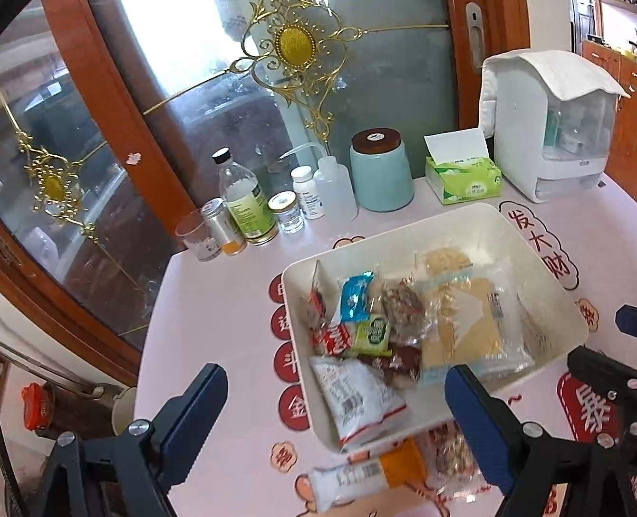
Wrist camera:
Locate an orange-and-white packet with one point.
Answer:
column 368, row 475
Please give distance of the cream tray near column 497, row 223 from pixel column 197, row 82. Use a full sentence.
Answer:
From the cream tray near column 497, row 223 to pixel column 197, row 82 it is 54.3 cm.
